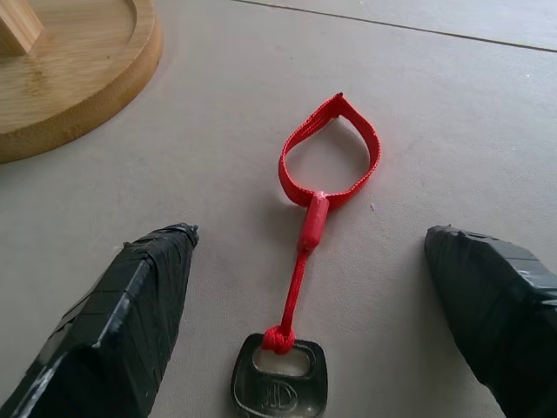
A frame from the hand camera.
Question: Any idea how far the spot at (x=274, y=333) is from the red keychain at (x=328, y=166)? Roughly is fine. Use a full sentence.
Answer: In the real scene, the spot at (x=274, y=333) and the red keychain at (x=328, y=166) are separated by 6 centimeters, point to point.

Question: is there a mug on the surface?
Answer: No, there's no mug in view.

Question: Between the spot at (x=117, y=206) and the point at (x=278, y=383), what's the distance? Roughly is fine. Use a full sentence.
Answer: The real-world distance between the spot at (x=117, y=206) and the point at (x=278, y=383) is approximately 8 centimeters.

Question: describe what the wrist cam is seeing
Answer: A red looped strap with a dark tag-like piece knotted to one end lies on a pale grey surface. Two black-wrapped gripper fingers come in from the left and right, and part of a round wooden base shows in the top left corner.

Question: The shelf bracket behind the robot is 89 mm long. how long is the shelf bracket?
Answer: The shelf bracket is 89 mm long.

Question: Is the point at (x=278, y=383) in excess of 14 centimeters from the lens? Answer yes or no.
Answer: No.

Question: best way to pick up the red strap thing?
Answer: Close the fingers gently around the stiff red sleeve below the loop, since the loop itself is soft and will bend.

